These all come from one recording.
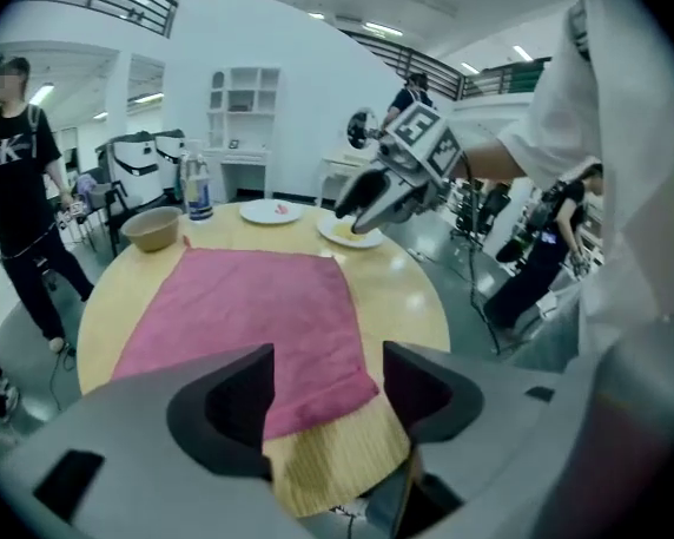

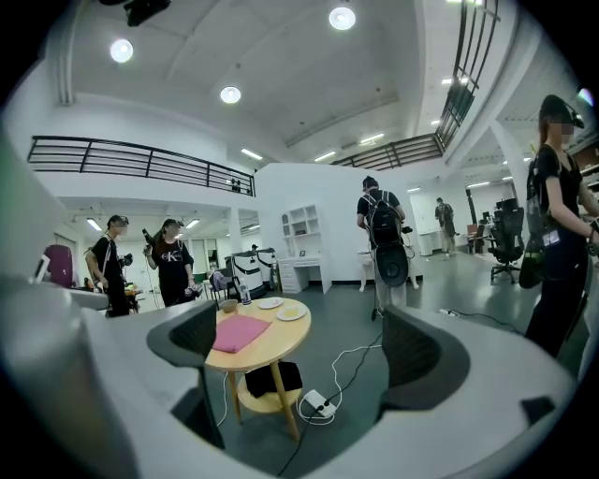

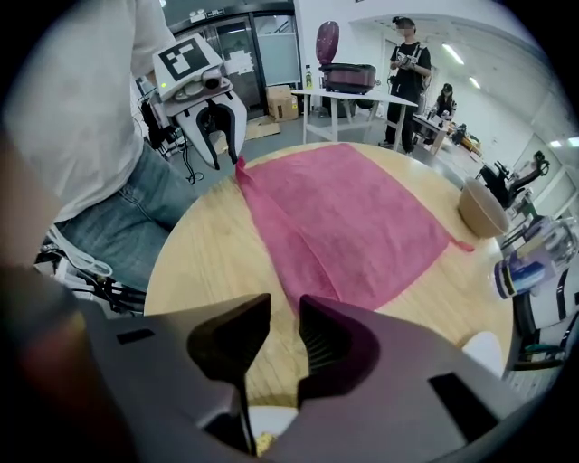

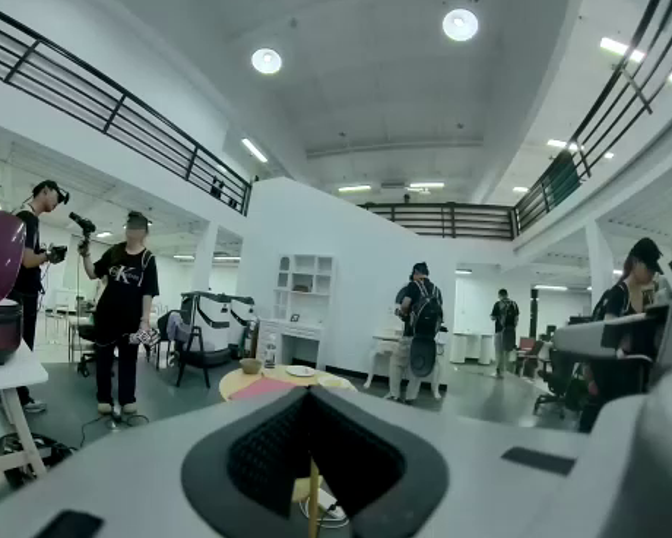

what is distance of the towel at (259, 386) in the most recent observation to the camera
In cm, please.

77.5 cm

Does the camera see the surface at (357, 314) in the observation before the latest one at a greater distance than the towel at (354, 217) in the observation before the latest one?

No

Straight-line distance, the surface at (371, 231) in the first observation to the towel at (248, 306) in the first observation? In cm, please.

31.6 cm

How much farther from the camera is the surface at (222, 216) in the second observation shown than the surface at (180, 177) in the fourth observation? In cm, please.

134.6 cm

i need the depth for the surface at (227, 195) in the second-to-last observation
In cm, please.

21.5 cm

